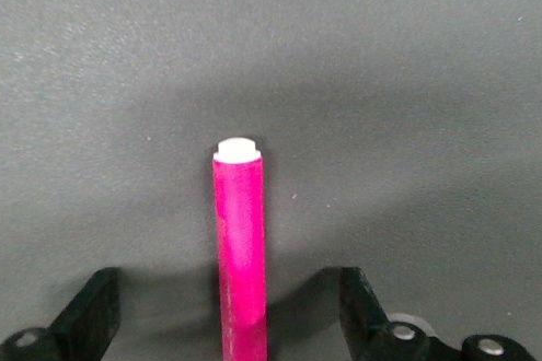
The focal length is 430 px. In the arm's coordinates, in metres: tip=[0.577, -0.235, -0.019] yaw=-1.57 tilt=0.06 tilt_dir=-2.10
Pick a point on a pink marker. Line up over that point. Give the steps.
Pink marker: pixel (240, 256)
Spot straight below the gripper: (230, 300)
Error right in the image ≈ 0.004 m
Error up in the image ≈ 0.026 m
Image right, in the arm's axes = (cos(yaw), sin(yaw)) = (cos(-1.57), sin(-1.57)) = (0.001, -1.000)
Image up, in the arm's axes = (-sin(yaw), cos(yaw)) = (1.000, 0.001)
Move = error right · image right + error up · image up = 0.004 · (0.001, -1.000) + 0.026 · (1.000, 0.001) = (0.026, -0.004) m
Goal = tip + move = (0.577, -0.235) + (0.026, -0.004) = (0.603, -0.239) m
Distance to move = √(0.026² + (-0.004)²) = 0.026 m
Lined up to begin with (within 0.02 m)? 0.026 ≥ 0.02, so no
